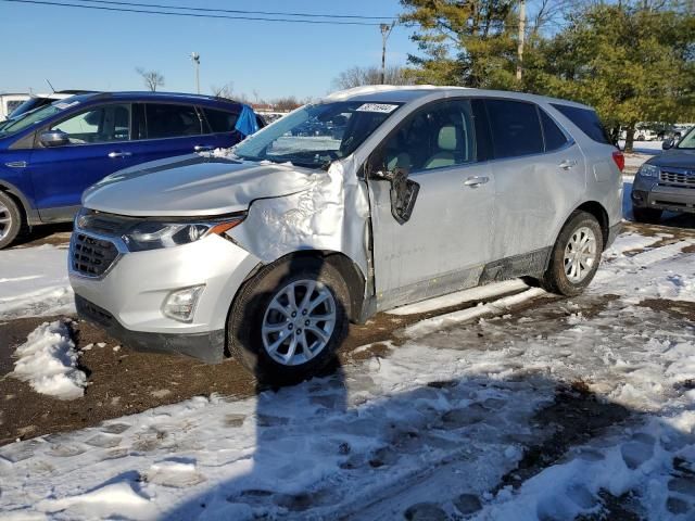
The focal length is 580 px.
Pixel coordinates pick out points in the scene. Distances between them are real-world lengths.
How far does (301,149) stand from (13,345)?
2453 mm

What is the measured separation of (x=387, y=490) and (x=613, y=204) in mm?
4050

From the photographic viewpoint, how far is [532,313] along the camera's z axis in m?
4.91

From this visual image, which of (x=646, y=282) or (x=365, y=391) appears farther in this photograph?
(x=646, y=282)

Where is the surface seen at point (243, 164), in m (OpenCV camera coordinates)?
(-0.69, -0.64, 3.84)

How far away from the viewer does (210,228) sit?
10.2ft

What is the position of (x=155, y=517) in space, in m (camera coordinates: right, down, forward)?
(-0.77, 1.03, 2.33)

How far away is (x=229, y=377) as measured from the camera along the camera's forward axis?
143 inches

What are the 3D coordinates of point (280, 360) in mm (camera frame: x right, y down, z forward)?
(-394, 593, 3428)

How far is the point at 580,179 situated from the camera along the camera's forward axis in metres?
5.05

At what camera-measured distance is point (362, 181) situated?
3643mm

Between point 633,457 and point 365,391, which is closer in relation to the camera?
point 633,457

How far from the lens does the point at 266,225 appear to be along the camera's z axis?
3.26 m

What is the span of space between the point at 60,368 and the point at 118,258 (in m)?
1.02

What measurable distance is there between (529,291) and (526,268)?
2.44 feet

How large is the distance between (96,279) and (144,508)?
138cm

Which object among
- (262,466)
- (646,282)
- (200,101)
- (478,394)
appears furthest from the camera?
(200,101)

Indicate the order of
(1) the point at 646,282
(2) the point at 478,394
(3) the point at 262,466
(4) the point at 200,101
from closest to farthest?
1. (3) the point at 262,466
2. (2) the point at 478,394
3. (1) the point at 646,282
4. (4) the point at 200,101

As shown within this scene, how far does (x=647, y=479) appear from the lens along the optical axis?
2641mm

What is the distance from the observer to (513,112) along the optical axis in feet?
15.5

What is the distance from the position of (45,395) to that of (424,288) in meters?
2.48

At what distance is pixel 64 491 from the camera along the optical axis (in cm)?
250

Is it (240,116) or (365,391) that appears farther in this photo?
(240,116)
